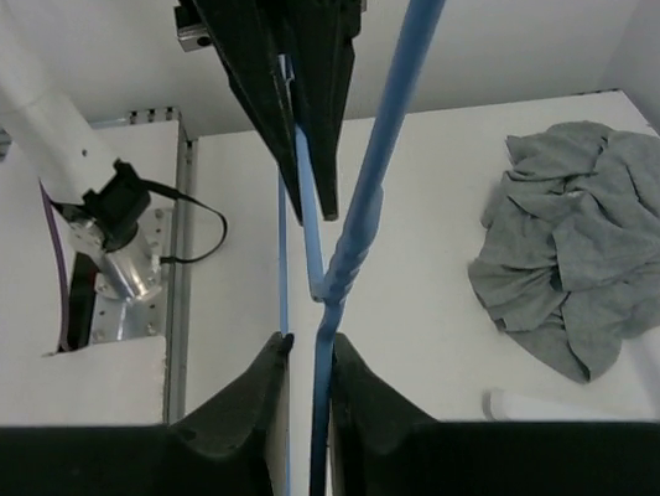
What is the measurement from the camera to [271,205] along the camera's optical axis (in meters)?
0.675

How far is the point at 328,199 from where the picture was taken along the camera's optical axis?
0.188 metres

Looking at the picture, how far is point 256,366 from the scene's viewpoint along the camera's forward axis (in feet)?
0.369

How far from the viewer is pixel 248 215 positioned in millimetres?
664

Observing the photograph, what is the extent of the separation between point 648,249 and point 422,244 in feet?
0.807

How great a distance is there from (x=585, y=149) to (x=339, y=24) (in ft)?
1.795

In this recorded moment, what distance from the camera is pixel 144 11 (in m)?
0.716

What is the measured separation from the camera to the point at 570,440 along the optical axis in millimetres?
33

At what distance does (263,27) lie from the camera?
159 mm

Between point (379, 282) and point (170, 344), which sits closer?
point (170, 344)

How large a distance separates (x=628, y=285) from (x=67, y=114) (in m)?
0.596

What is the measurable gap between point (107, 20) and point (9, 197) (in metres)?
0.298

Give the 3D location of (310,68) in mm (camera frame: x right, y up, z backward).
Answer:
(-7, 59, -163)

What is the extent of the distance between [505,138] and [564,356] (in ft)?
1.190

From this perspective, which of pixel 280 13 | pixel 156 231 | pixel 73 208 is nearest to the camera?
pixel 280 13

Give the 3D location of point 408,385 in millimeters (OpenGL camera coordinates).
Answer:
(82, -145, -512)

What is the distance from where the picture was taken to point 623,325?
0.539 meters

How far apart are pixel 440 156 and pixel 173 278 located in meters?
0.416

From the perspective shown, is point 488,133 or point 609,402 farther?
point 488,133

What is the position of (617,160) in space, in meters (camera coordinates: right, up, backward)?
(0.337, 0.102, -0.583)

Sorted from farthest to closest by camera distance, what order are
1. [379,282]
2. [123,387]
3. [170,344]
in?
[379,282] > [170,344] > [123,387]

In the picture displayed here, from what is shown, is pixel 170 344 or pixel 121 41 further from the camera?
pixel 121 41

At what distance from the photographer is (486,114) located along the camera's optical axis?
786 mm
